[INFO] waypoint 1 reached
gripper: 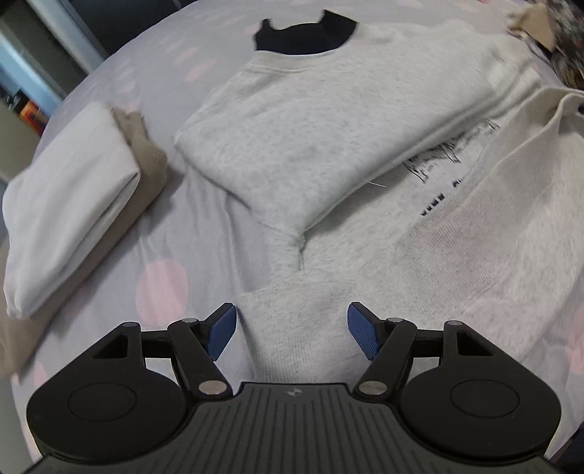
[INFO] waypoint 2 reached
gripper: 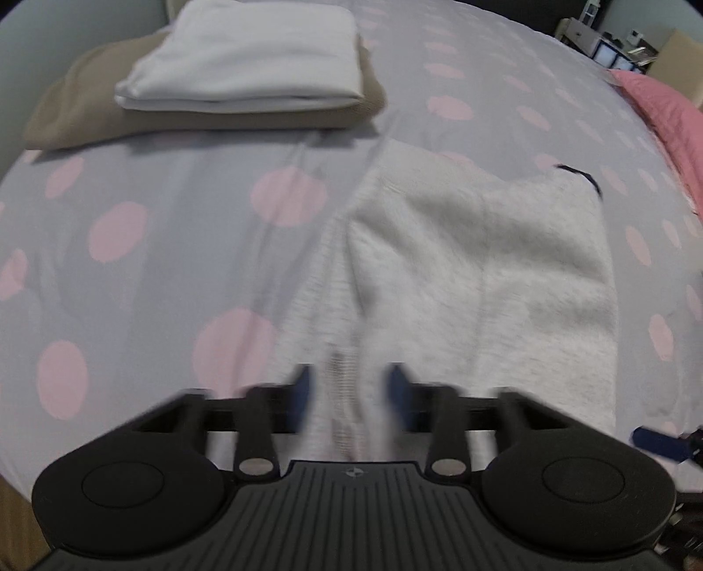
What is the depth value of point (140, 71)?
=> I'd say 20.8 centimetres.
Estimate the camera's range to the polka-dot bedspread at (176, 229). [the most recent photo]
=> Roughly 24.7 centimetres.
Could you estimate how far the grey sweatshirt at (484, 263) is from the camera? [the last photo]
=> I'd say 17.8 centimetres.
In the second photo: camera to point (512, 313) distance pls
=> The depth is 17.0 centimetres.
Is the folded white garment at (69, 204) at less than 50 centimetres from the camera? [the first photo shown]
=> Yep.
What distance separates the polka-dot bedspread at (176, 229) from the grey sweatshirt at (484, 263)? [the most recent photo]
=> 24.4 centimetres or so.
